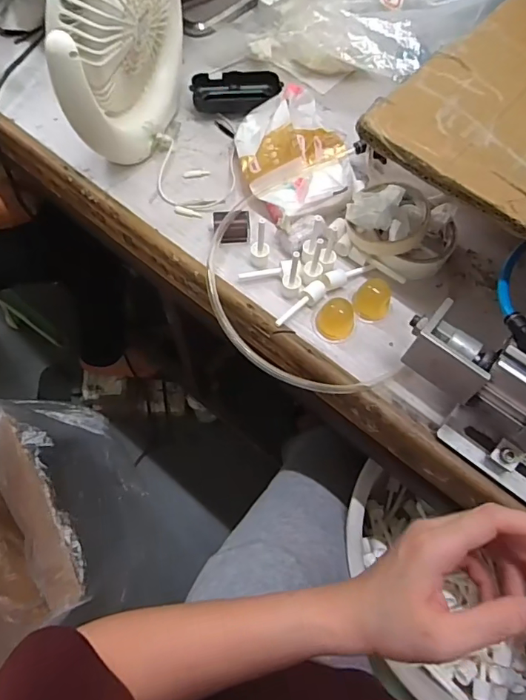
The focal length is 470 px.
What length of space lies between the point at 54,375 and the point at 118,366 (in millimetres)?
231

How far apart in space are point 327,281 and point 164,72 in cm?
32.3

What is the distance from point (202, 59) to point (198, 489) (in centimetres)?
90.4

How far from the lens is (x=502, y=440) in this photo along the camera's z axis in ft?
1.28

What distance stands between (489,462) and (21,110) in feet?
2.17

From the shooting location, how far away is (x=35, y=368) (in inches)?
46.90

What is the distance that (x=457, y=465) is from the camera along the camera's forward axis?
1.342 feet

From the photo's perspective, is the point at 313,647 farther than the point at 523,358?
No

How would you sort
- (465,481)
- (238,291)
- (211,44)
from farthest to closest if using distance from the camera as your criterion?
(211,44)
(238,291)
(465,481)

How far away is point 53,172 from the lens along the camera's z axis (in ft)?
1.80

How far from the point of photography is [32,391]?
1181 mm

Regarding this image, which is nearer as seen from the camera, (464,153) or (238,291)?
(464,153)

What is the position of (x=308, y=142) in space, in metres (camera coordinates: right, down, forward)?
(0.052, -0.238, 0.538)

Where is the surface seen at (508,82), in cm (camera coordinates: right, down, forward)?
(21.7, -23.7, 41.5)

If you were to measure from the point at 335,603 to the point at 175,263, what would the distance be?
347 millimetres

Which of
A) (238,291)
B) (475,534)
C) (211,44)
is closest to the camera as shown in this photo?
(475,534)

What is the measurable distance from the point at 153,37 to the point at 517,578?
0.58 m

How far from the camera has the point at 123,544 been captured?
2.910 feet

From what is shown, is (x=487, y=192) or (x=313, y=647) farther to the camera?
(x=487, y=192)

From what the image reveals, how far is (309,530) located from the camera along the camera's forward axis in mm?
539

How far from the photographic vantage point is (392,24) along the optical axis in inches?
21.43

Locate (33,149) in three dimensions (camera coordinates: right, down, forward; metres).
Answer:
(-0.266, -0.233, 0.545)

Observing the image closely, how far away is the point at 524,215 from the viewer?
0.35 meters
